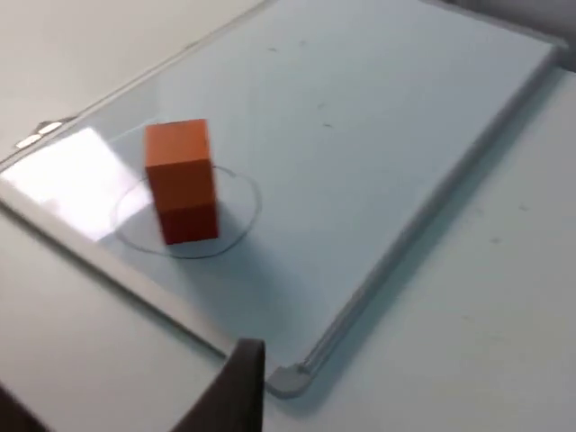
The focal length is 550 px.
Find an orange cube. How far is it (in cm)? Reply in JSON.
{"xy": [178, 164], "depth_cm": 41.6}
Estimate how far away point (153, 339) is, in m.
0.43
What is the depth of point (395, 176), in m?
0.55
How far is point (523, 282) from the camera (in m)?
0.47
